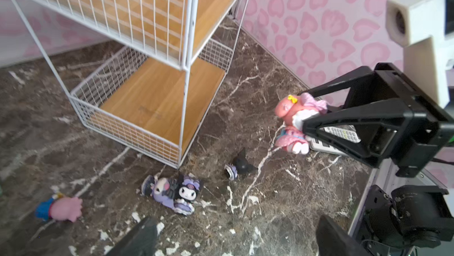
To measure how far the pink doll at (296, 108) is from the gripper, holding the tape's zero end at the gripper, which way would the tape run as seen from the camera, left or right?
A) left
B) right
Answer:
B)
In a horizontally flipped print of this photo, which half, left or right, should you tell a friend to check for the pink doll at (296, 108)?
A) right
B) left
Answer:
B)
